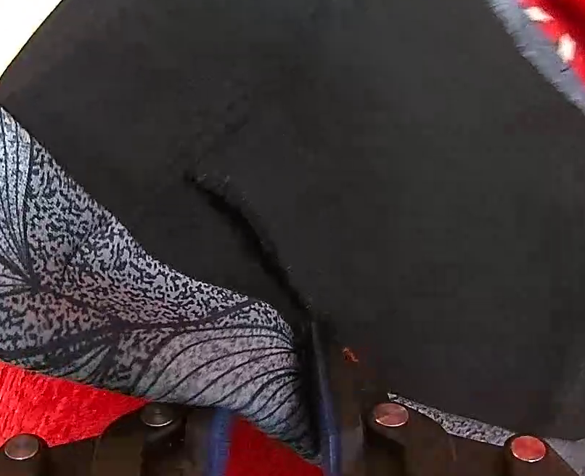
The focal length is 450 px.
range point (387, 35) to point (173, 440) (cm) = 18.4
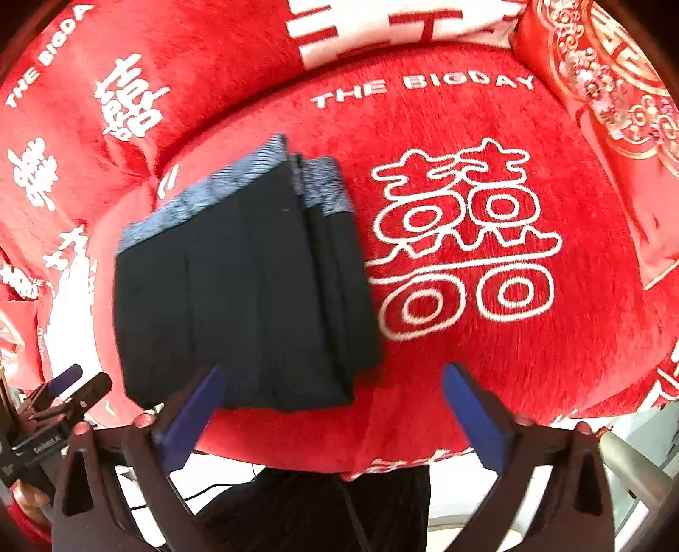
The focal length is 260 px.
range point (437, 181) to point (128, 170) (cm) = 50.0
